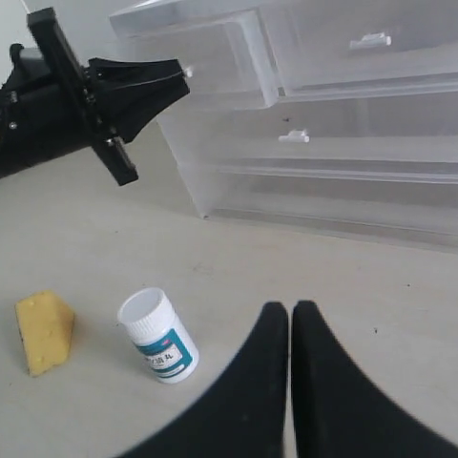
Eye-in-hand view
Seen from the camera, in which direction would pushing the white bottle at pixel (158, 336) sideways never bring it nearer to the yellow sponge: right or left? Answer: Right.
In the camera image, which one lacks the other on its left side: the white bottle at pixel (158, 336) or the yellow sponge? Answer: The yellow sponge.
